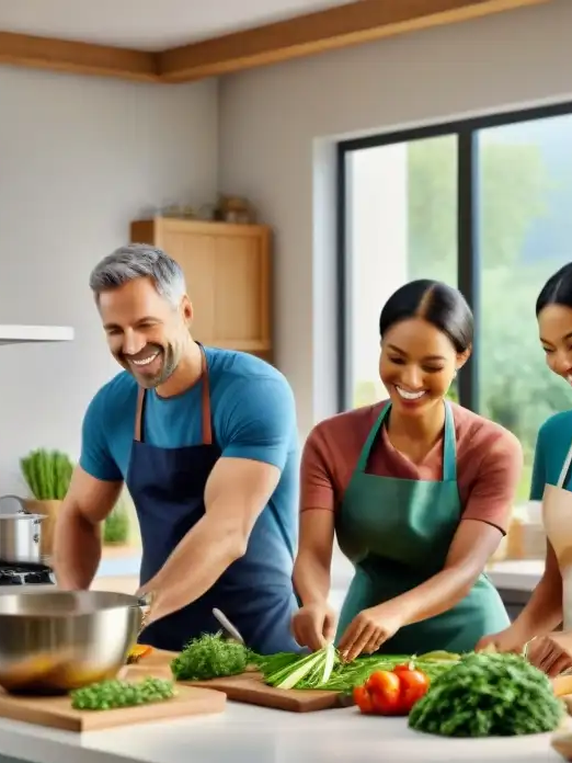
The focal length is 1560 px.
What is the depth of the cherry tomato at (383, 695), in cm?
248.4
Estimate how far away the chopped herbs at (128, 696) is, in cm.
244.5
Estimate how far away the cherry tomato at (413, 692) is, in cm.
249.0
